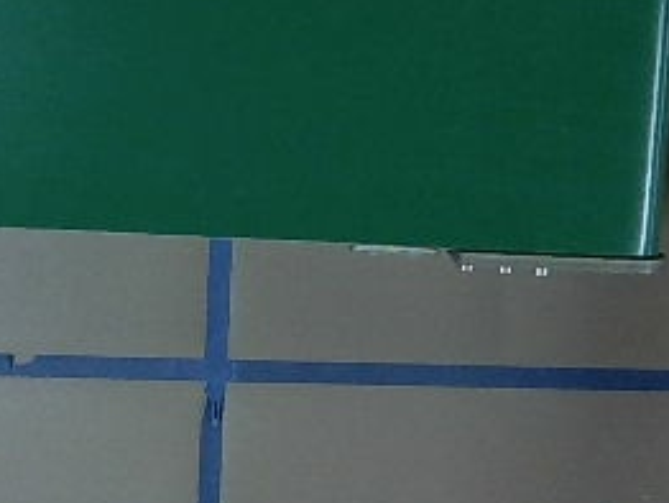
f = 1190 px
In this photo, does the spot at pixel (90, 208) lie less than 1000 mm from the point the shot was taken from? Return a boolean. True
Find the distance between the spot at pixel (573, 254) and the camera. (Unit: mm) 450
Distance between the spot at pixel (103, 218) and the spot at pixel (105, 468) please
(Unit: mm) 148
Is the spot at pixel (88, 330) or the spot at pixel (6, 77) the nearer one? spot at pixel (6, 77)
How far back from the lens is the spot at pixel (105, 468)? (Unit: mm) 533
What's the depth of the spot at pixel (103, 218) in this frame? (Unit: mm) 432
